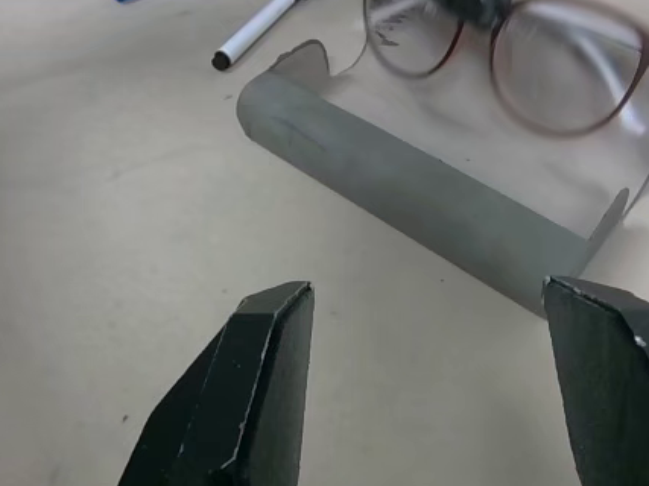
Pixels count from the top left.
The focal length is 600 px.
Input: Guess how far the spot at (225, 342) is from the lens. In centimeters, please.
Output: Around 7.6 cm.
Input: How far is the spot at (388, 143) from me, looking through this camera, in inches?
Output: Looks like 8.5 in.
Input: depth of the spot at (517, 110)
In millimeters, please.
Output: About 242 mm.
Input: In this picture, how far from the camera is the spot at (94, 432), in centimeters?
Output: Maybe 18.4 cm.
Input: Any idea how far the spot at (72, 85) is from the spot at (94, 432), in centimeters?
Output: About 17.0 cm.
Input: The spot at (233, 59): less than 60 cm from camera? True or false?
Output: true
